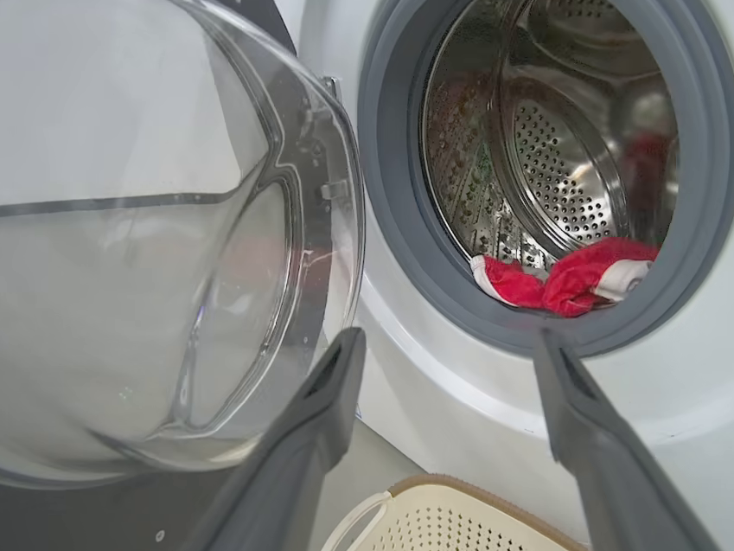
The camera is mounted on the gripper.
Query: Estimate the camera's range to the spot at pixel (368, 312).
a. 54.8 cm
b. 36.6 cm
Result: a
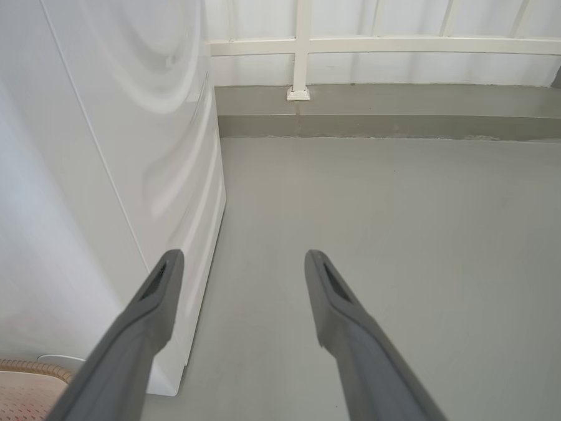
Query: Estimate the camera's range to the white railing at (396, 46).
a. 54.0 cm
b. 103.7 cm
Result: b
